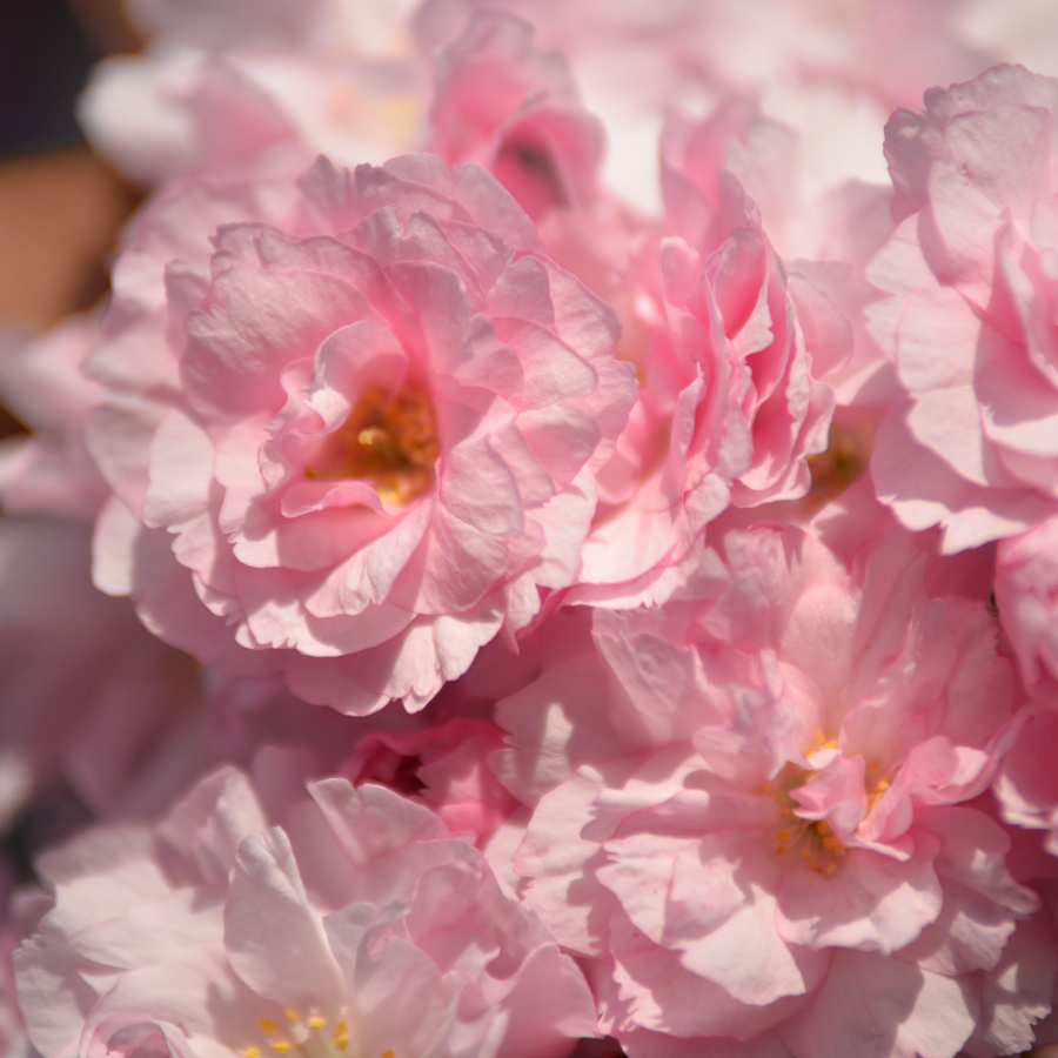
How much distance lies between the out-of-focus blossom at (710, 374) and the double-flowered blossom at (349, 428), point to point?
Around 0.031 metres
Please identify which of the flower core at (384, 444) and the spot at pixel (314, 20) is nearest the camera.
The flower core at (384, 444)
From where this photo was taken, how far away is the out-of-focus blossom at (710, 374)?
Around 0.121 metres
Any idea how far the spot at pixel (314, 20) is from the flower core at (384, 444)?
Around 0.066 metres
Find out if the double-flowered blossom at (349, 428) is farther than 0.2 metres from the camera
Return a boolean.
False
